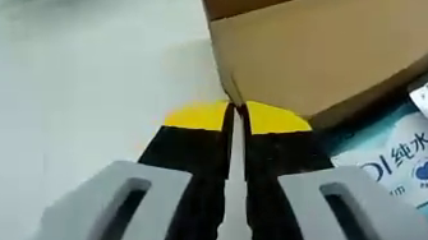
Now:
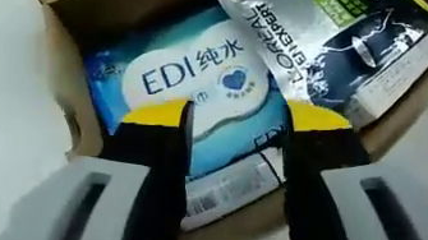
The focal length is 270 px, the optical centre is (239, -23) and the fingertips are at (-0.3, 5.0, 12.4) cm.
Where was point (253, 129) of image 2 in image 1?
out of view
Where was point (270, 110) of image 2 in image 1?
out of view
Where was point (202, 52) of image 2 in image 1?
[396, 149]
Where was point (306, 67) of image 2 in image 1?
out of view
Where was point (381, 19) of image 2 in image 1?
out of view
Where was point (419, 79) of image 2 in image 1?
out of view
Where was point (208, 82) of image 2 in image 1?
[404, 176]
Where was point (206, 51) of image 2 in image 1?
[399, 148]
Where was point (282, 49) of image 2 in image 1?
out of view
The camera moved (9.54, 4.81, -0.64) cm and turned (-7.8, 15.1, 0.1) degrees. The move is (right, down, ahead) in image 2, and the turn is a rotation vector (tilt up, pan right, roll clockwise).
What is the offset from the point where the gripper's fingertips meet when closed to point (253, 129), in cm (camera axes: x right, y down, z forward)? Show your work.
Same point in image 1: out of view, so can't triangulate
Estimated depth ≈ 15.1 cm
Right of the camera ≈ 0.9 cm
Down from the camera ≈ 9.6 cm
Offset = (right, down, depth) - fingertips = (0.9, 9.6, 15.1) - (-0.3, 5.0, 12.4) = (1.2, 4.6, 2.7) cm
Would the fingertips close on that exact spot? no
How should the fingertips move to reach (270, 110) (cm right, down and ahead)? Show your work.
Same point in image 1: out of view, so can't triangulate
Estimated depth ≈ 16.0 cm
Right of the camera ≈ 2.0 cm
Down from the camera ≈ 8.6 cm
Offset = (right, down, depth) - fingertips = (2.0, 8.6, 16.0) - (-0.3, 5.0, 12.4) = (2.3, 3.6, 3.6) cm
Would the fingertips close on that exact spot? no
